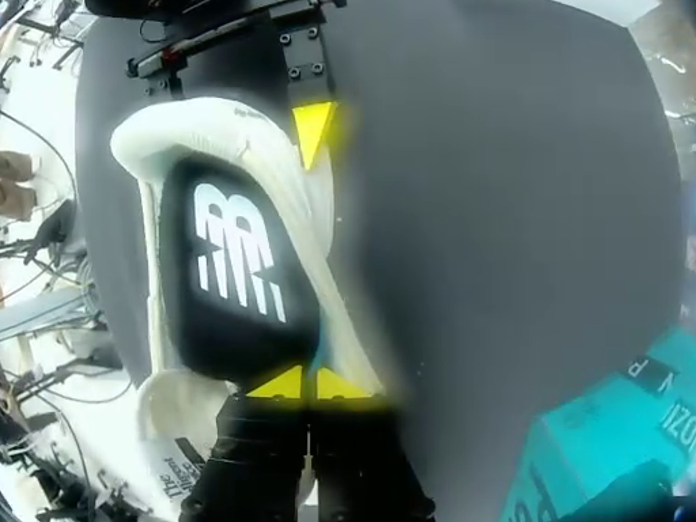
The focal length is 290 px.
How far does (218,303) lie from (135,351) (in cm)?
21.0

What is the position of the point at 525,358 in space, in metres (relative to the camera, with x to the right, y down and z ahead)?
(0.149, 0.078, 0.194)

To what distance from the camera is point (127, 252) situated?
200 millimetres

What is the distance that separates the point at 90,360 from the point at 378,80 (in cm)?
109.5

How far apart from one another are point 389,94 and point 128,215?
0.232 metres

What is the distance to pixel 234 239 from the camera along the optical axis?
0.342 feet

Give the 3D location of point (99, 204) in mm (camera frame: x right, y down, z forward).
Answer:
(-234, -56, 194)

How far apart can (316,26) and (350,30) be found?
74 millimetres

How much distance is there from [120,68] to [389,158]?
282mm

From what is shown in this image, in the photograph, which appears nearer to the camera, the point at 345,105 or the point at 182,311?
the point at 182,311

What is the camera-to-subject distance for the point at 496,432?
208 mm

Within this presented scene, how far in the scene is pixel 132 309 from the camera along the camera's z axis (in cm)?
20.9

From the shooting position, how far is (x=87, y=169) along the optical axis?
0.189 meters

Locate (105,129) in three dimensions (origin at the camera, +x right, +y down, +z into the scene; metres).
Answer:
(-0.230, -0.131, 0.182)

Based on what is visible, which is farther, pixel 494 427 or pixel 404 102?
pixel 494 427

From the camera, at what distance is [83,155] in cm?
18.7

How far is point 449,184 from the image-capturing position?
0.579ft

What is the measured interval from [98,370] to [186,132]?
113.7 centimetres

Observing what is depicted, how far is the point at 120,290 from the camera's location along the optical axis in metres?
0.207

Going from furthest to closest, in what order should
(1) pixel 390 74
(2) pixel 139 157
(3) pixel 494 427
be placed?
(3) pixel 494 427 → (1) pixel 390 74 → (2) pixel 139 157

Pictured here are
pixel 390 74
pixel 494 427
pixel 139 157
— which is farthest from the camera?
pixel 494 427

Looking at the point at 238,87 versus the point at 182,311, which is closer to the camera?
the point at 182,311

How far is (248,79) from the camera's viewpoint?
0.559ft
